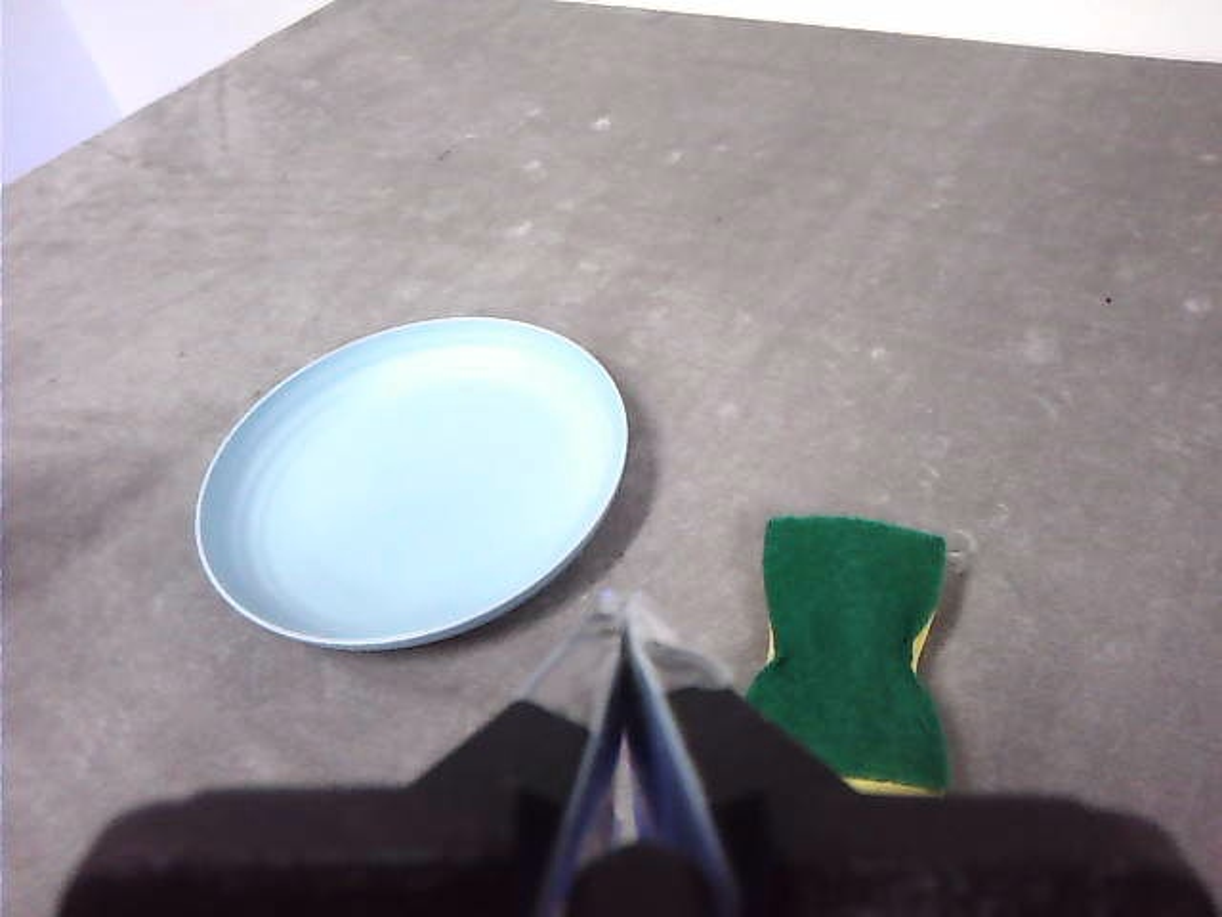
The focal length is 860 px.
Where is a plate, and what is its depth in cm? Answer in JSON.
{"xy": [426, 472], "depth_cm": 42.1}
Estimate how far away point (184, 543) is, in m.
0.415
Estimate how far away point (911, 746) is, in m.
0.274
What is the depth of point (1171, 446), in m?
0.378
